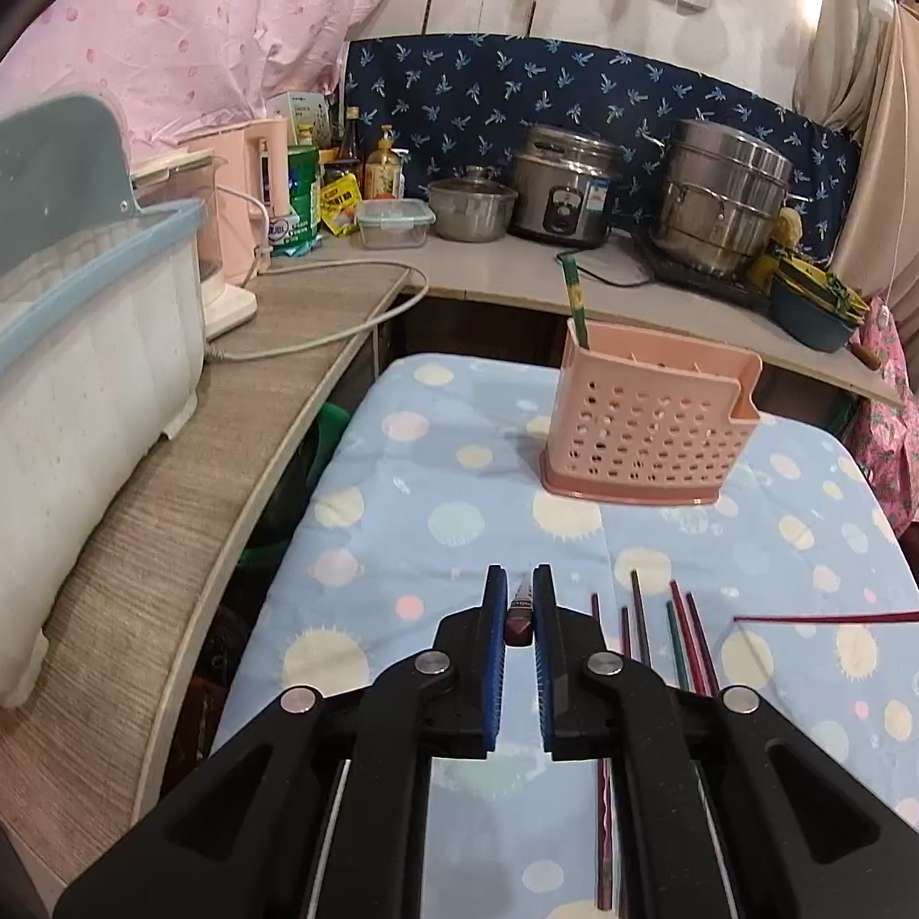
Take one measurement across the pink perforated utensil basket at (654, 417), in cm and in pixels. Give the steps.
Physical size ~ 15.9 cm
Edge pixels: (638, 504), (670, 333)
Size in the image = sqrt((670 - 638)**2 + (504 - 333)**2) = 174 px
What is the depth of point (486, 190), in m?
0.74
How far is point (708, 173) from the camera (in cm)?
65.1
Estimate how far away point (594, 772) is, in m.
0.23
